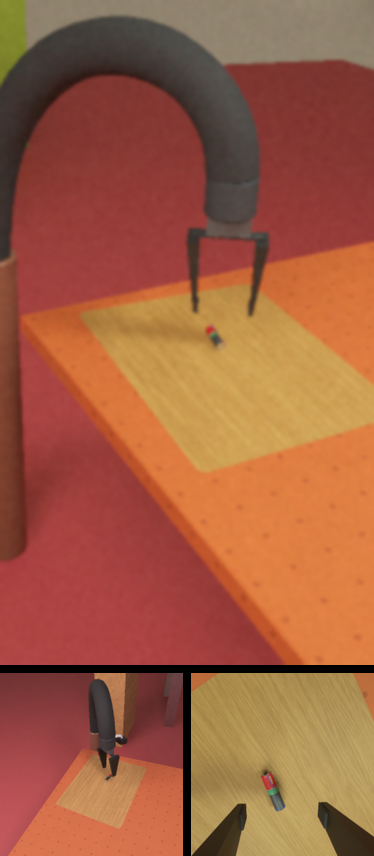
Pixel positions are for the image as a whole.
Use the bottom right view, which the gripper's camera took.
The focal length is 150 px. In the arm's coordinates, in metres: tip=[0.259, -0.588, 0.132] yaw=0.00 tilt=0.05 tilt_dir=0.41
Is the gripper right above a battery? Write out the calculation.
Battery: at (273, 791)
Where the gripper would land: (278, 793)
Gap right in the picture: about -0.007 m
Gap up in the picture: about 0.005 m
Picture right, in the arm's axes = (cos(yaw), sin(yaw)) = (cos(0.00), sin(0.00)) = (1.000, 0.000)
Picture up, in the arm's axes = (-sin(yaw), cos(yaw)) = (0.000, 1.000)
Move = gap right * picture right + gap up * picture up = -0.007 * (1.000, 0.000) + 0.005 * (0.000, 1.000) = (-0.007, 0.005) m
Goal = tip + move = (0.259, -0.588) + (-0.007, 0.005) = (0.252, -0.583) m
Length of the move = sqrt((-0.007)^2 + 0.005^2) = 0.009 m
Lined up (within 0.02 m)? 0.009 < 0.02, so yes
